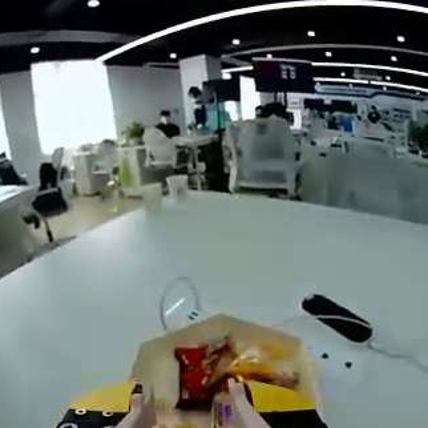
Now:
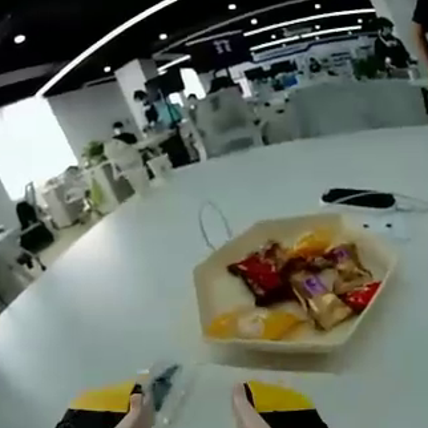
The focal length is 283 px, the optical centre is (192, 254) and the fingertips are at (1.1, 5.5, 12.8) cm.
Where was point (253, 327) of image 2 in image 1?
out of view
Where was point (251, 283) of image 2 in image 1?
[183, 382]
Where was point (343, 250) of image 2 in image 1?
[284, 382]
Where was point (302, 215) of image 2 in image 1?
[264, 326]
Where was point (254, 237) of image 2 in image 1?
[212, 328]
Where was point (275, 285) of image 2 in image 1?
[198, 397]
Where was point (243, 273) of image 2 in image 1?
[183, 366]
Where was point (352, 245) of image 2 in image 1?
[295, 380]
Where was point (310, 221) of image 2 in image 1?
[268, 334]
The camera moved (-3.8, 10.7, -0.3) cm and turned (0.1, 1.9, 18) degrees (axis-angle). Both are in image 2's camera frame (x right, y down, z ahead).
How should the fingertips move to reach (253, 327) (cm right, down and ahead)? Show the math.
Same point in image 1: out of view, so can't triangulate
Depth ~ 22.4 cm
Right of the camera ~ 5.0 cm
Down from the camera ~ 6.1 cm
Offset = (right, down, depth) - fingertips = (5.0, 6.1, 22.4) - (1.1, 5.5, 12.8) = (3.9, 0.6, 9.6) cm
Between the fingers? no
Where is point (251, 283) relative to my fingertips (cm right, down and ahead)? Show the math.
Same point in image 1: (183, 382)
Lens distortion: too large to triangulate
Depth ~ 28.7 cm
Right of the camera ~ 6.1 cm
Down from the camera ~ 3.1 cm
Offset = (right, down, depth) - fingertips = (6.1, 3.1, 28.7) - (1.1, 5.5, 12.8) = (5.0, -2.4, 15.9) cm
Between the fingers? no
